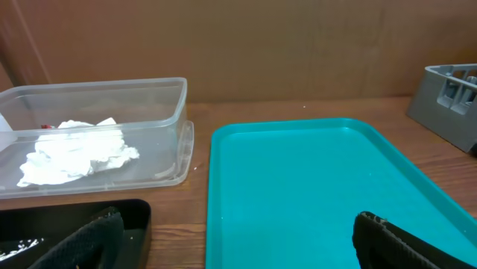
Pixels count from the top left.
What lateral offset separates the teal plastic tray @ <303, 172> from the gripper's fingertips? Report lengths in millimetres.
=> 98mm right to line up with the teal plastic tray @ <303, 172>.
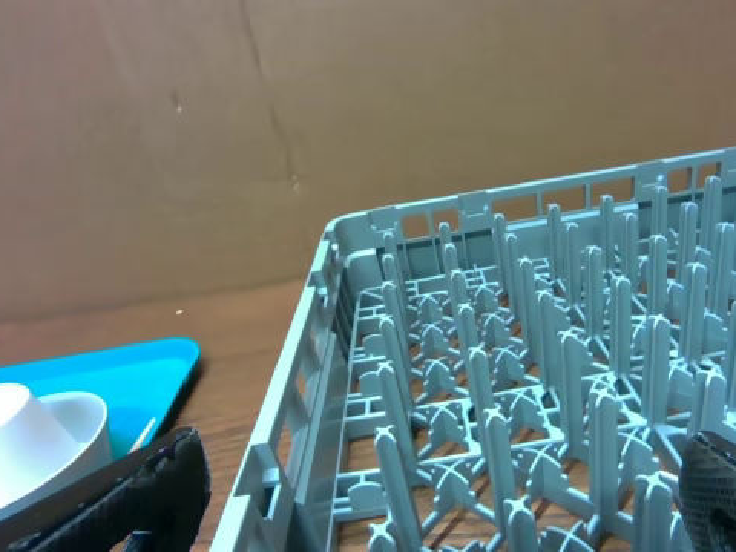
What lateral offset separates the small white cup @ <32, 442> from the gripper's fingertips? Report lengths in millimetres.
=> 261mm left to line up with the small white cup @ <32, 442>.
